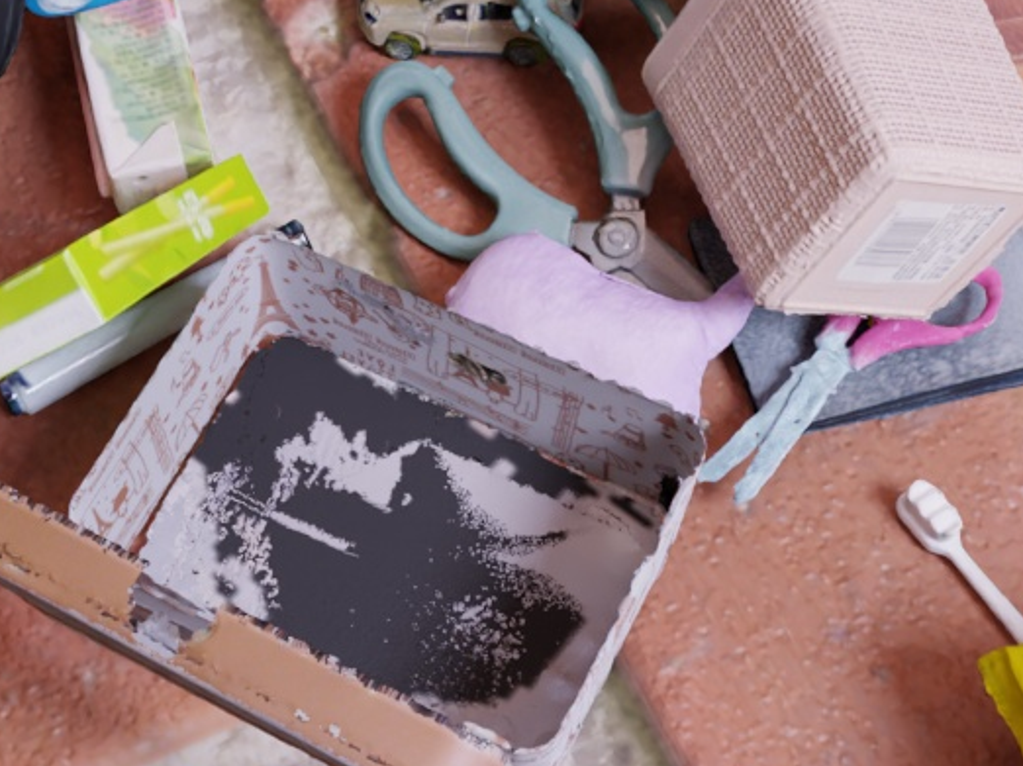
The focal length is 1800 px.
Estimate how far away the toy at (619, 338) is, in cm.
64.5
